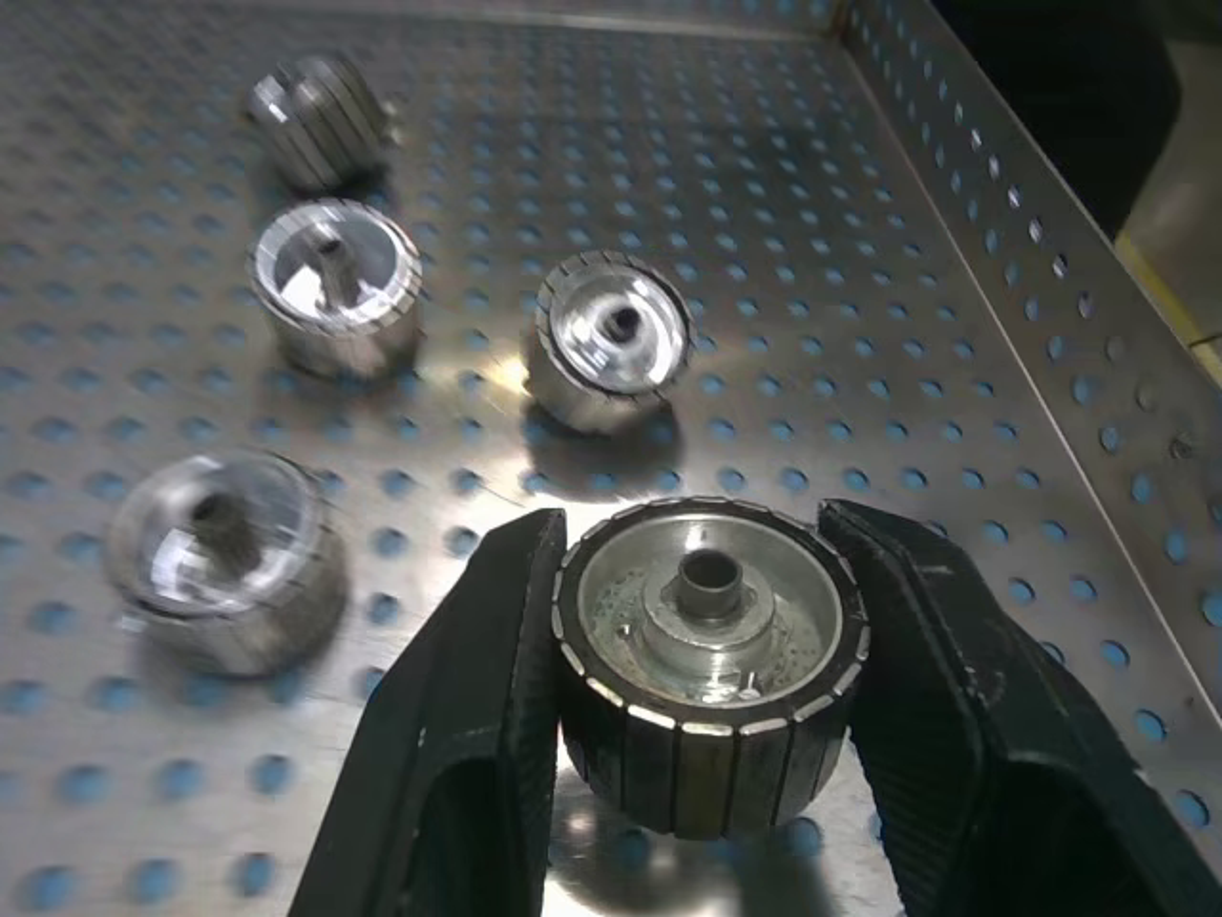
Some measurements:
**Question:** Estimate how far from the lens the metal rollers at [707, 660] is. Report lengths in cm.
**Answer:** About 8.2 centimetres.

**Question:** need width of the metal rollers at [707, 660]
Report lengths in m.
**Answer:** About 0.032 metres.

